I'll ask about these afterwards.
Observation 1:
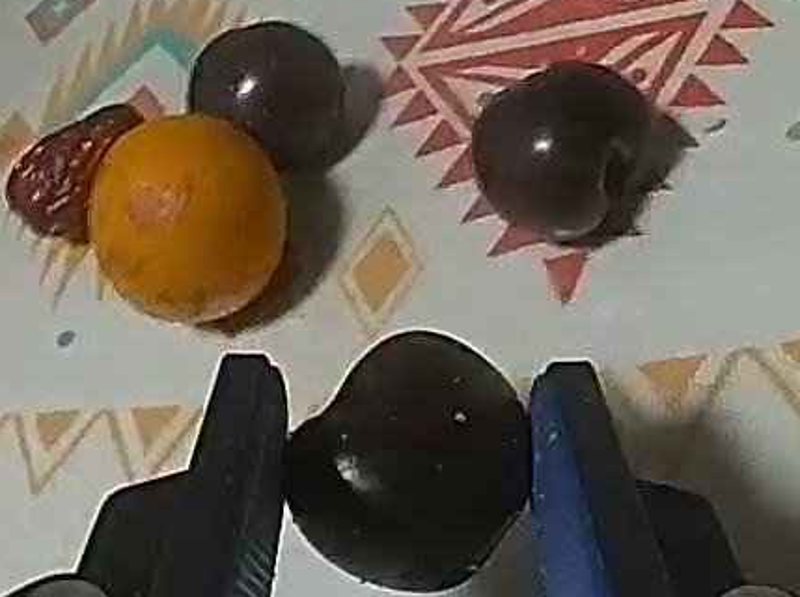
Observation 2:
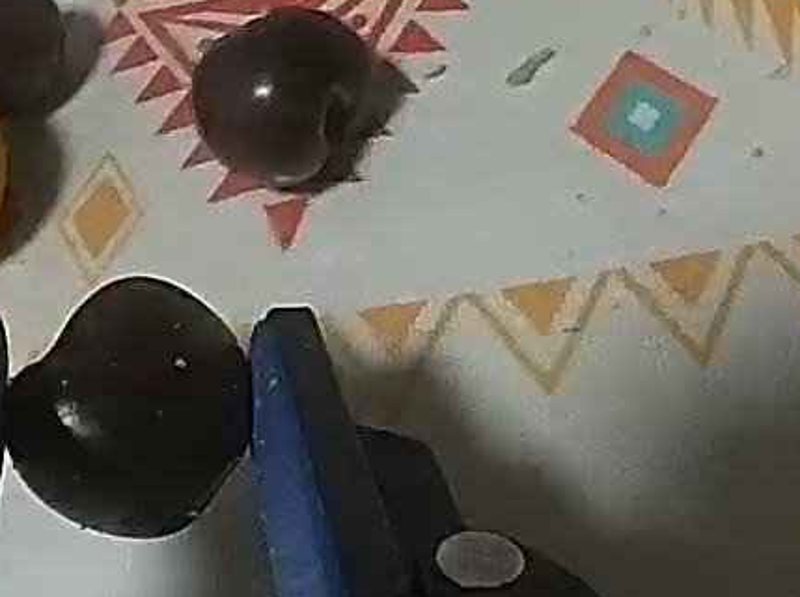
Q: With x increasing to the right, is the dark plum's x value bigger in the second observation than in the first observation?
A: no
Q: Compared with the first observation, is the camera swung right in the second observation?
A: yes
